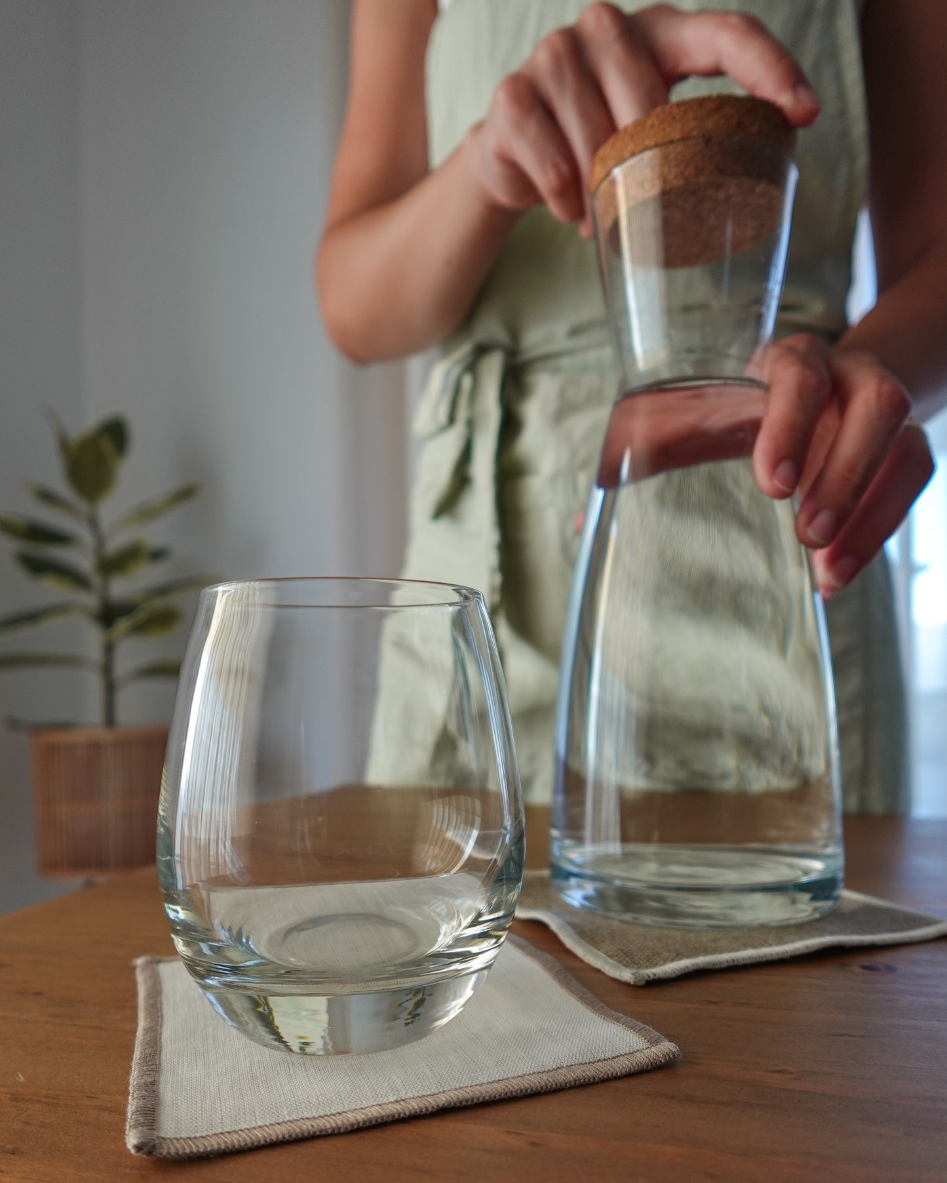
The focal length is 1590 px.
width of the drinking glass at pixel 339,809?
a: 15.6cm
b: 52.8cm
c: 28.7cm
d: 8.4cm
d: 8.4cm
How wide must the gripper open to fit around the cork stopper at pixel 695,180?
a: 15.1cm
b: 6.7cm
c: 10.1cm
b: 6.7cm
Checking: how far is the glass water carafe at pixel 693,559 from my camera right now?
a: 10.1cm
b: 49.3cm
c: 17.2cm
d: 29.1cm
b: 49.3cm
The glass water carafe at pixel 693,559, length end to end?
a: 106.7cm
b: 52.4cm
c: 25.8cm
c: 25.8cm
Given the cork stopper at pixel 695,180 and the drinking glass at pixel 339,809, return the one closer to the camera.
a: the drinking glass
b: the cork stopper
a: the drinking glass
